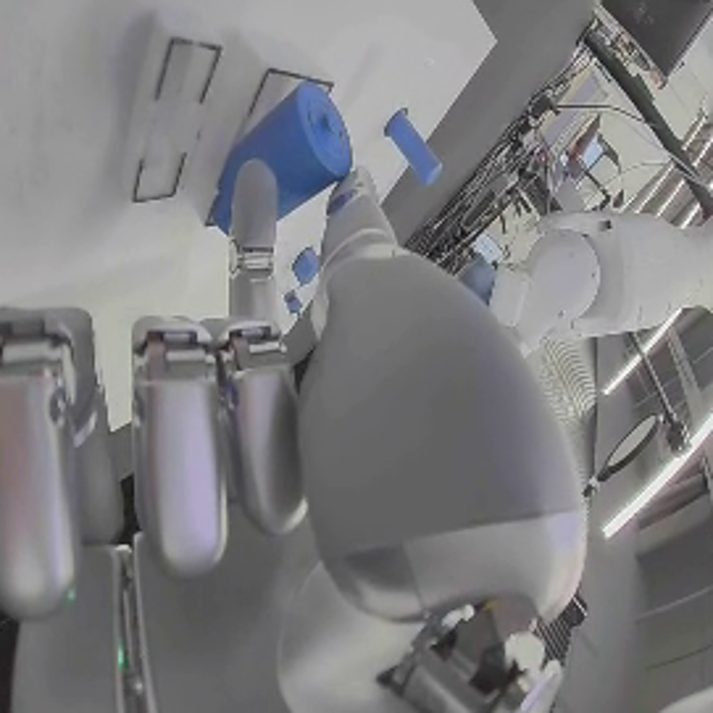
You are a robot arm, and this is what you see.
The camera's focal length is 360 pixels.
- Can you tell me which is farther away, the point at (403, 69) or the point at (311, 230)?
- the point at (311, 230)
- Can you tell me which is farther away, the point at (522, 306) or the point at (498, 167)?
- the point at (498, 167)
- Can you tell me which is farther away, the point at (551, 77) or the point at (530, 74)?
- the point at (551, 77)
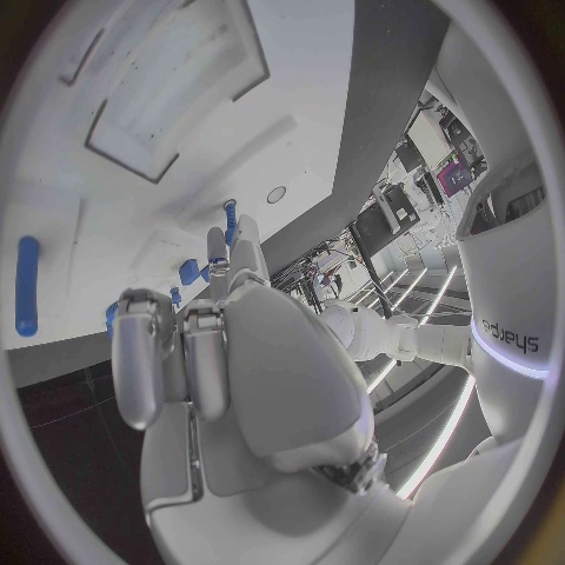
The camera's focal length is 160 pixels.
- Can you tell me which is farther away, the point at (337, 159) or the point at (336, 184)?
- the point at (336, 184)
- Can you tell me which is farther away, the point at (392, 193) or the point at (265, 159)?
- the point at (392, 193)
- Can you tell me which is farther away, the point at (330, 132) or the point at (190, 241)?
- the point at (190, 241)
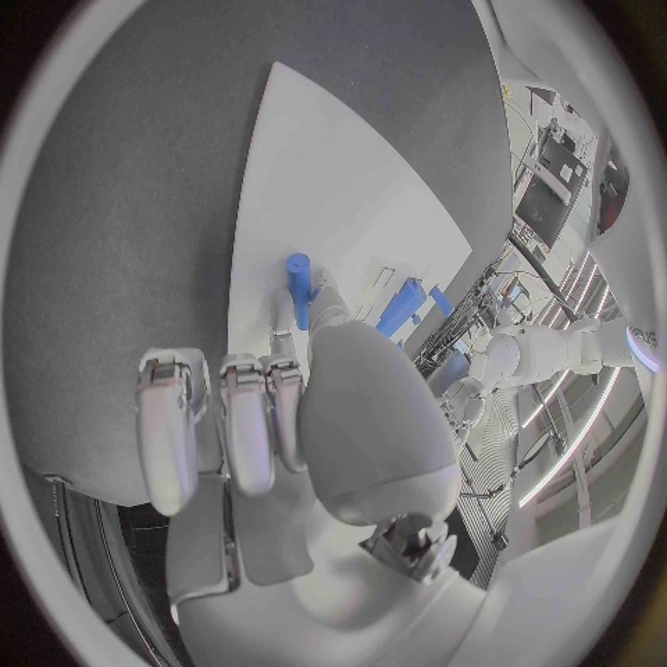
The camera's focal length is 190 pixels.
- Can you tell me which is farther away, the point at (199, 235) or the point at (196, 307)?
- the point at (196, 307)
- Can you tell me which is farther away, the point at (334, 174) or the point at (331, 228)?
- the point at (331, 228)
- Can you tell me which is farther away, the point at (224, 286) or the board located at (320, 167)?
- the point at (224, 286)
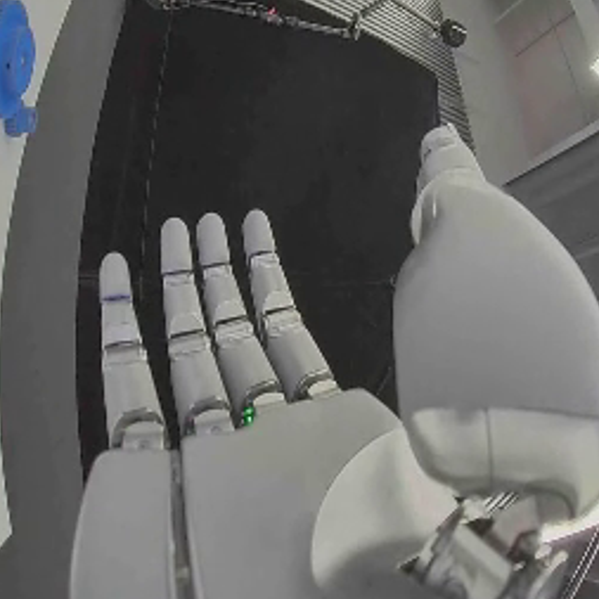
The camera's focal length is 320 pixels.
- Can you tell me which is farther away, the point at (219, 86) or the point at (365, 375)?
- the point at (365, 375)
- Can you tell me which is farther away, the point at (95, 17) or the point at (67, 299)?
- the point at (67, 299)
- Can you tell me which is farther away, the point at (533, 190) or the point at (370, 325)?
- the point at (533, 190)
